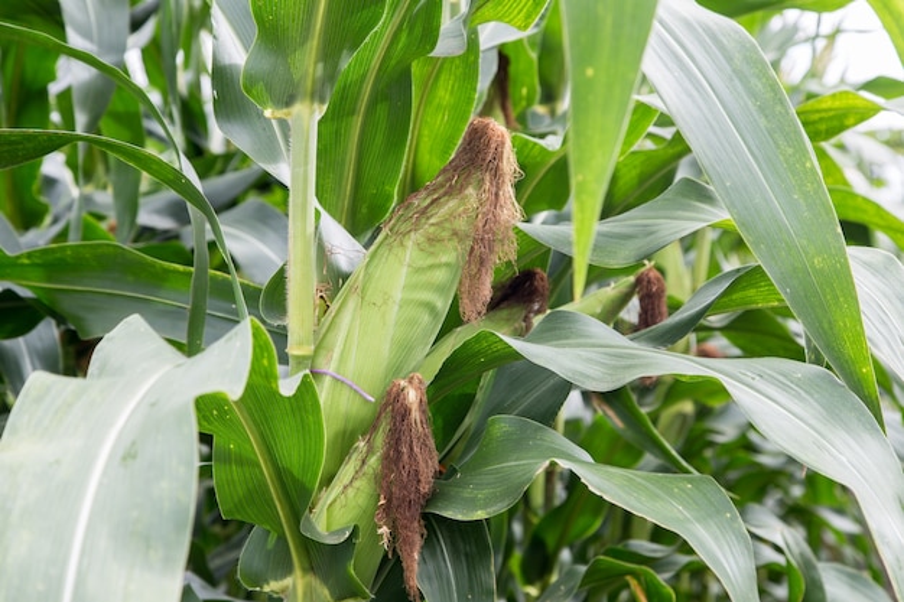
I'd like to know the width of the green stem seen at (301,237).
15mm
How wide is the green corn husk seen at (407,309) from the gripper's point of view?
75mm
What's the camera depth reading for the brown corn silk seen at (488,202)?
806mm
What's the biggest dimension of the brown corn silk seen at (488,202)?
120mm
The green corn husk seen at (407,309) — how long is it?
257mm
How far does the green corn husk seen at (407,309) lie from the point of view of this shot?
818mm
